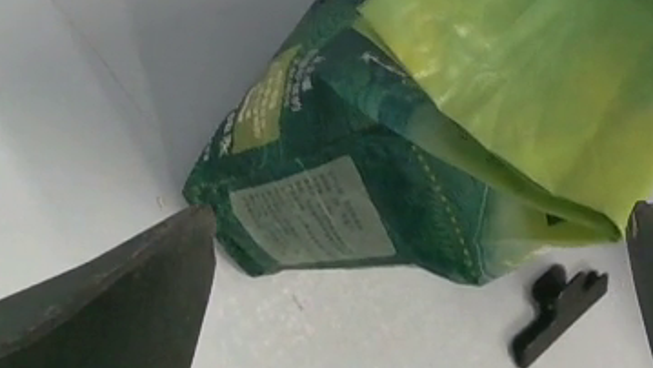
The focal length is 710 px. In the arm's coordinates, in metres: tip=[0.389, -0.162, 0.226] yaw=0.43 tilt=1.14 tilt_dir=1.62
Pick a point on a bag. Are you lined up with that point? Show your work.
Bag: pixel (466, 117)
Spot straight below the gripper: (115, 209)
Offset right in the image: about 0.047 m
Offset up in the image: about 0.027 m
Image right, in the arm's axes = (cos(yaw), sin(yaw)) = (cos(0.43), sin(0.43)) = (0.909, 0.417)
Image up, in the arm's axes = (-sin(yaw), cos(yaw)) = (-0.417, 0.909)
Move = offset right * image right + offset up * image up = 0.047 * (0.909, 0.417) + 0.027 * (-0.417, 0.909) = (0.031, 0.044) m
Target = tip + move = (0.389, -0.162) + (0.031, 0.044) = (0.420, -0.118) m
Distance to move = sqrt(0.031^2 + 0.044^2) = 0.054 m
Lined up (within 0.02 m)? 0.054 >= 0.02, so no
